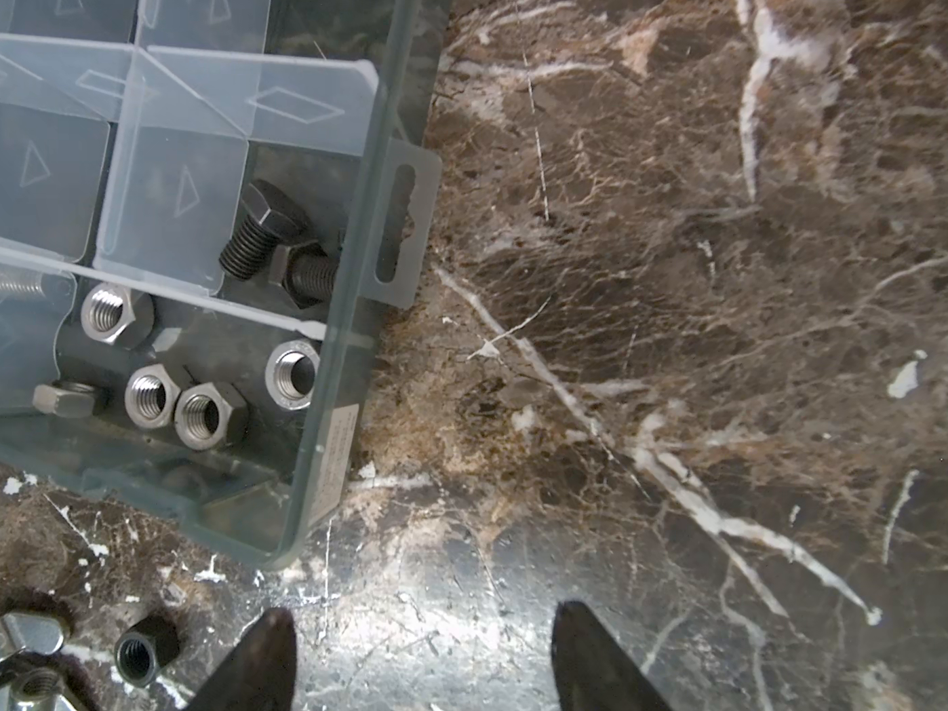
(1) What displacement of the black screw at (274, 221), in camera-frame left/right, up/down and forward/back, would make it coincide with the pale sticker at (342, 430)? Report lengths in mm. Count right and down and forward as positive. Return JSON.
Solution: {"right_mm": 27, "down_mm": 68, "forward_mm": -12}
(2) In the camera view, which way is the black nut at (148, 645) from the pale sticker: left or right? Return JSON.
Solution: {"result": "left"}
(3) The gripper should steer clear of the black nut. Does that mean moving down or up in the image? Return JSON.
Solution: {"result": "up"}
